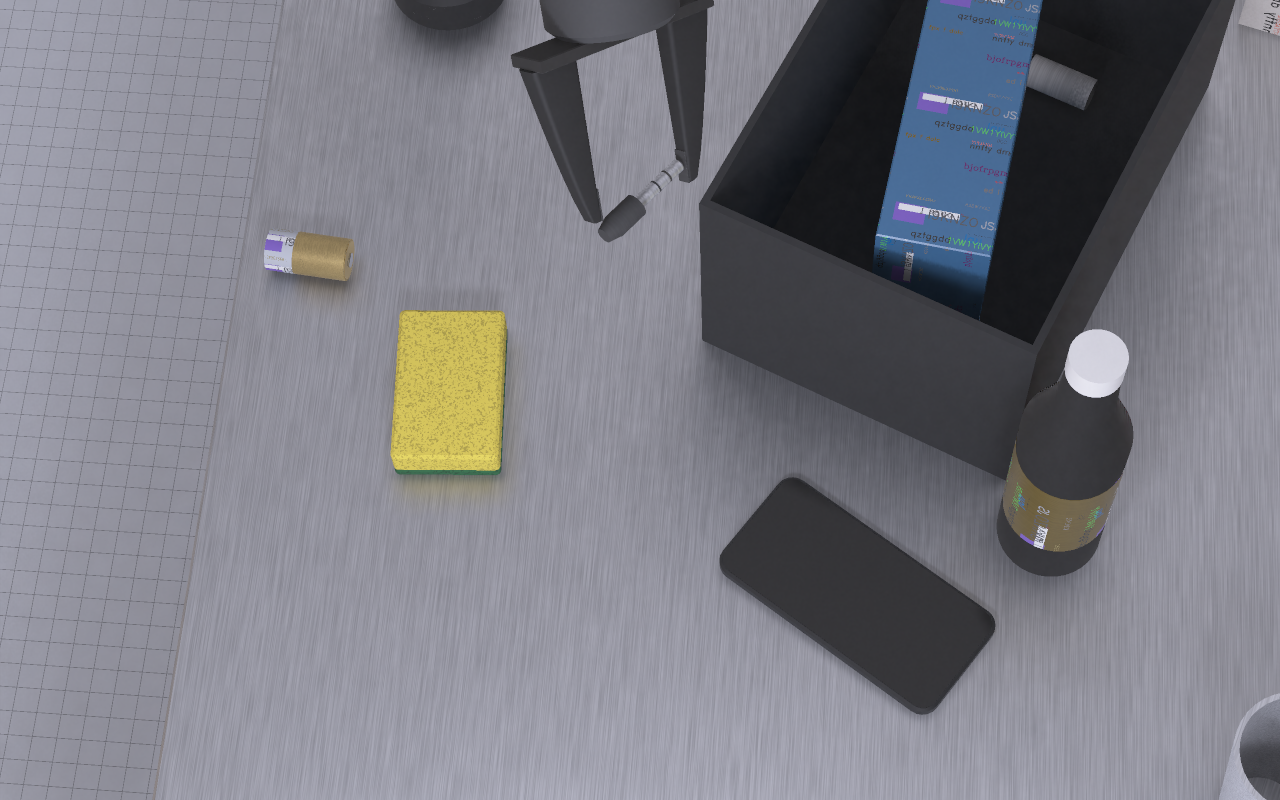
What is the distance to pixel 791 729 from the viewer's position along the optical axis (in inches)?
58.62

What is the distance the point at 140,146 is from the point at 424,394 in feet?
3.621

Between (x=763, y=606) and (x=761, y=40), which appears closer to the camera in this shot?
(x=763, y=606)

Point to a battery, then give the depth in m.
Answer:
(309, 254), 1.597 m

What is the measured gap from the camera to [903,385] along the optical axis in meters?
1.506

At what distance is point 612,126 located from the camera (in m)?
1.655

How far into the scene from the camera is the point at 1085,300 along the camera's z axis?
151.3 cm

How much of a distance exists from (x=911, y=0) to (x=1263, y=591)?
44.1 centimetres

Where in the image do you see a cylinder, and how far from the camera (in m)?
(1061, 82), 1.633 m

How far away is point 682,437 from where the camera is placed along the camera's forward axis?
61.64 inches

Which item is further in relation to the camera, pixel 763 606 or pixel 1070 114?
pixel 1070 114

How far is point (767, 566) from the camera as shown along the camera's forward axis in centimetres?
152.1

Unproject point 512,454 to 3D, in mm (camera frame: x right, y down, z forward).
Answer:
(-75, 32, 1565)

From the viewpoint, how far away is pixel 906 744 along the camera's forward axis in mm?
1483

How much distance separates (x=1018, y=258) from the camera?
1.605 metres

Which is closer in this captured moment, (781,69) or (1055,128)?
(781,69)

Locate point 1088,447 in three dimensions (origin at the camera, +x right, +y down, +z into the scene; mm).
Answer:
(233, 25, 1377)

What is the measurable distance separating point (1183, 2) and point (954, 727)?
1.500 ft

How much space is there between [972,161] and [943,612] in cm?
25.8
